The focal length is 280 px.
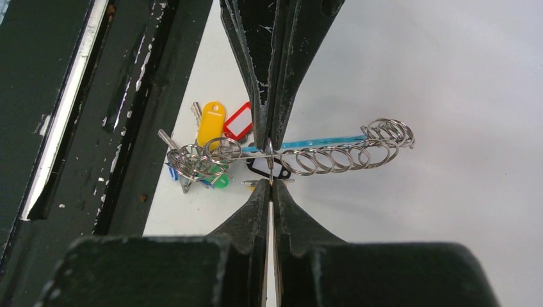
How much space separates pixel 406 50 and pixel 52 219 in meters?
0.409

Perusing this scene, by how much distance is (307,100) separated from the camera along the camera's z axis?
299 mm

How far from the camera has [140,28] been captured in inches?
10.27

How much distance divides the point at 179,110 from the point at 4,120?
0.142m

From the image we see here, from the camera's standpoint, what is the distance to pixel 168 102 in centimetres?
27.8

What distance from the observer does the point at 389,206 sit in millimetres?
316

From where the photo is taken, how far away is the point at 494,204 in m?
0.349

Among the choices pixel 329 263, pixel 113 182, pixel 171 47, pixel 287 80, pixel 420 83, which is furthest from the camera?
pixel 420 83

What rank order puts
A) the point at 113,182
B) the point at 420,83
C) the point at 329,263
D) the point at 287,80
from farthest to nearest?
the point at 420,83
the point at 113,182
the point at 287,80
the point at 329,263

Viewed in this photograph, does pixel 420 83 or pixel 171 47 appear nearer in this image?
pixel 171 47

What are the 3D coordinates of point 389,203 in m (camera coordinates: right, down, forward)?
(0.132, 0.058, 0.316)

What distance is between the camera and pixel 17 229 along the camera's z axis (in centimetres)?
23.4

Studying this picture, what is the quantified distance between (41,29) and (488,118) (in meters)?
0.500

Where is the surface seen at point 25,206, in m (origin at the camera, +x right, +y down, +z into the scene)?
(-0.213, 0.045, 0.234)

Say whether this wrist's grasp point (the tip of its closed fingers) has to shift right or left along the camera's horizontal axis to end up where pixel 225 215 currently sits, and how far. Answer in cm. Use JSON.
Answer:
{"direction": "left", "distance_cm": 4.7}

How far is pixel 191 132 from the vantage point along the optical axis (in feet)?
0.888

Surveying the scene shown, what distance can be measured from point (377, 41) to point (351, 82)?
61 mm

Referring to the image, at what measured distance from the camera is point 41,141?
0.238 m

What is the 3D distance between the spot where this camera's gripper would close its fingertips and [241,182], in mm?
135

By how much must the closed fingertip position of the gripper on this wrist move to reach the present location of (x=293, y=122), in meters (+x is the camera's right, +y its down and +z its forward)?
(0.023, -0.050, 0.145)

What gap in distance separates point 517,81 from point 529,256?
0.760 ft

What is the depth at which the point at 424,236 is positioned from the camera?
1.070 feet

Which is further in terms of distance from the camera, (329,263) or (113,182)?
(113,182)

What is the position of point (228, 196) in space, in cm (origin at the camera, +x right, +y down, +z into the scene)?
(-4.5, 4.3, 27.8)

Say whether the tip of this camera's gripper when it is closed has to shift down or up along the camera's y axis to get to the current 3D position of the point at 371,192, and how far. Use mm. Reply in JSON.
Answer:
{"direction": "down", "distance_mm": 27}

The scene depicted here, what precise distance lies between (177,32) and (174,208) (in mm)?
179

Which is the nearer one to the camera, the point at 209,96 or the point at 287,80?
the point at 287,80
